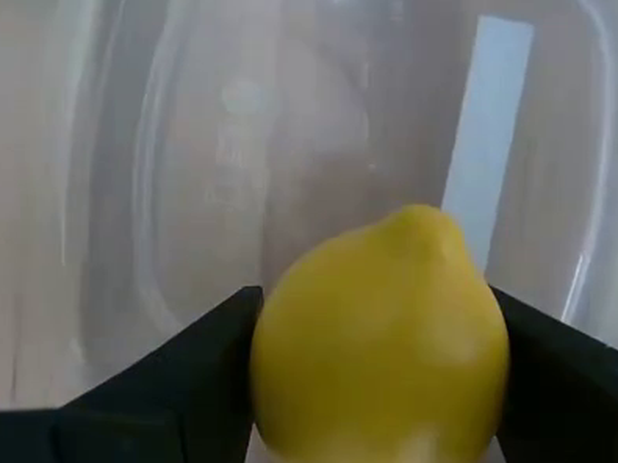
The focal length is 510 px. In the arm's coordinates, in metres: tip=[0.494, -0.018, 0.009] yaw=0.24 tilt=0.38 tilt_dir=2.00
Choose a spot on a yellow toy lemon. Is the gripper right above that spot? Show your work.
Yellow toy lemon: pixel (380, 351)
Where the gripper would land: (373, 308)
Offset right in the image ~ 0.001 m
Offset up in the image ~ -0.001 m
Image right, in the arm's axes = (cos(yaw), sin(yaw)) = (cos(0.24), sin(0.24)) = (0.971, 0.238)
Image up, in the arm's axes = (-sin(yaw), cos(yaw)) = (-0.238, 0.971)
Move = offset right * image right + offset up * image up = 0.001 * (0.971, 0.238) + (-0.001) * (-0.238, 0.971) = (0.001, -0.001) m
Target = tip + move = (0.494, -0.018) + (0.001, -0.001) = (0.495, -0.019) m
Length of the move = sqrt(0.001**2 + (-0.001)**2) = 0.001 m
Lined up (within 0.02 m)? 0.001 < 0.02, so yes
